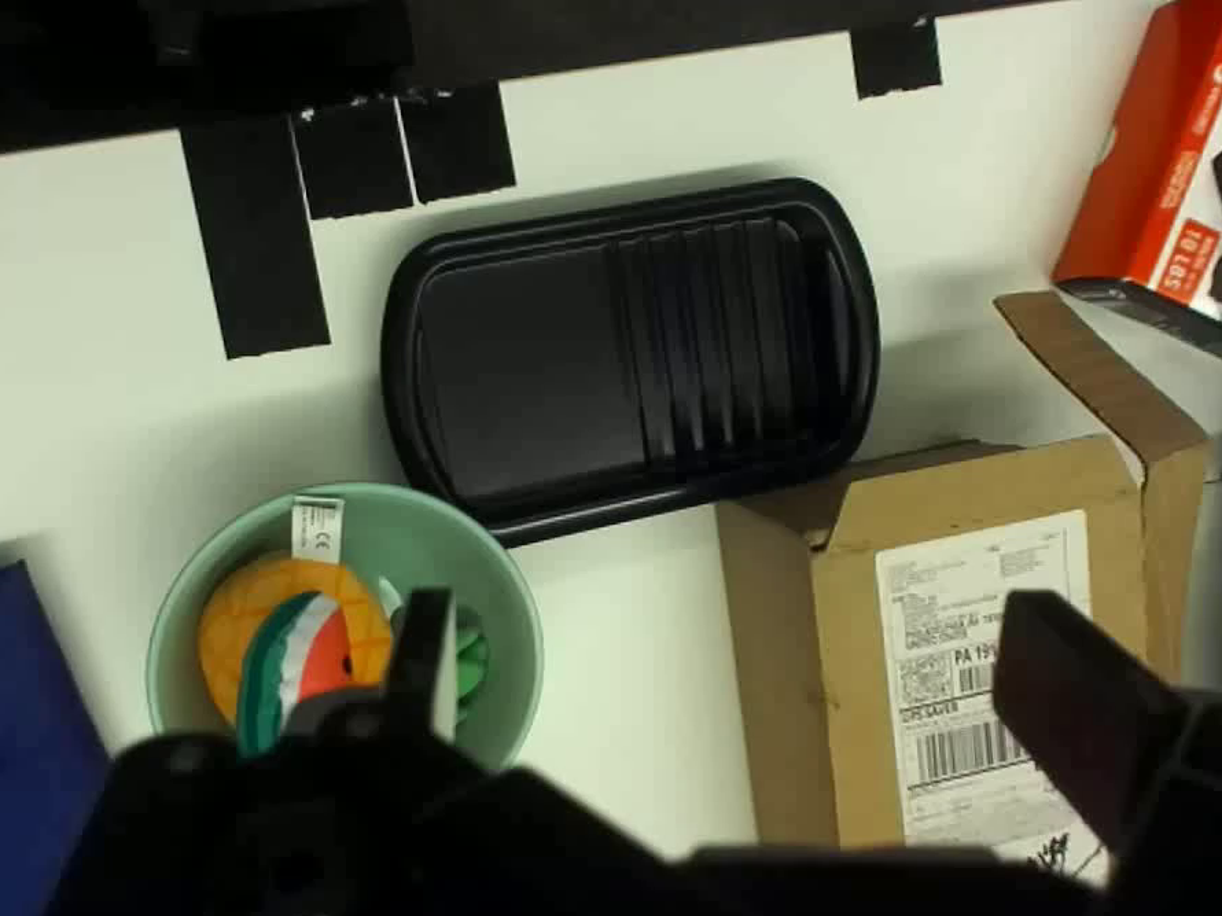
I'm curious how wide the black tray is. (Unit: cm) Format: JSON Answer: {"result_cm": 15.4}
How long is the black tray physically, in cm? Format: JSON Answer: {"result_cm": 25.6}
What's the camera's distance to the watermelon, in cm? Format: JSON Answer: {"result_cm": 38.6}
